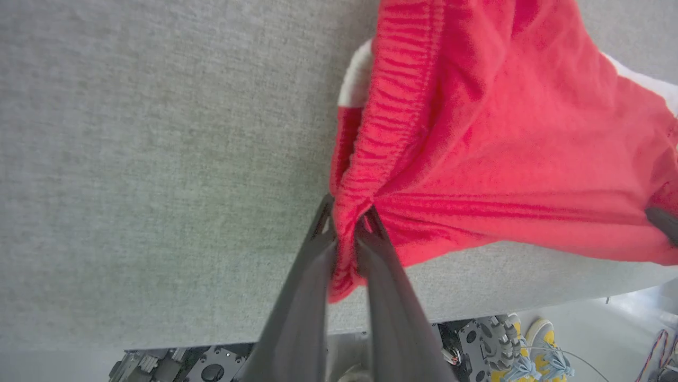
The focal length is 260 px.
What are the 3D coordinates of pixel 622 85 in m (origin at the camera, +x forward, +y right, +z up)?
(0.160, 0.188, 0.063)

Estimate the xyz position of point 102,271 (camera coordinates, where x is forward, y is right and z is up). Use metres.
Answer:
(0.097, -0.092, -0.035)

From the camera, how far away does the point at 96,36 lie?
0.253 feet

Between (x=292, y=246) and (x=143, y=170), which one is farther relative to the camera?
(x=292, y=246)

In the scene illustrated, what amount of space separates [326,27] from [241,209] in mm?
79

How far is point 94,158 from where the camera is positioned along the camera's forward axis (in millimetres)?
86

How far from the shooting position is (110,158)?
0.286 ft

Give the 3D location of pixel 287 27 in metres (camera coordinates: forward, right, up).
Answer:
(0.094, -0.018, 0.056)

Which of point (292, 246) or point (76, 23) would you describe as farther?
point (292, 246)

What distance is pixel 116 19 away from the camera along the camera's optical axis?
0.08 m

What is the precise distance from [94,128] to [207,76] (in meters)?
0.04

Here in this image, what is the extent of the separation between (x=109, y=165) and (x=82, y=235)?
30 millimetres

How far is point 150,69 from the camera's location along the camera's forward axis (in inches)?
3.30

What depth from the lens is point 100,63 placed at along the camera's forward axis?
79 millimetres

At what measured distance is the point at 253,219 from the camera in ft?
0.36

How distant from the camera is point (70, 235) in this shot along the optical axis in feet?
0.30

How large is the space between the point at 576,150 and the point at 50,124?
0.828 ft

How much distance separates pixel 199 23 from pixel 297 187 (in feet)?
0.22

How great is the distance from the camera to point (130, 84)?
83 millimetres

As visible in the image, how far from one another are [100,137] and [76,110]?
0.01 m

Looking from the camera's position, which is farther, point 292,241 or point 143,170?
point 292,241
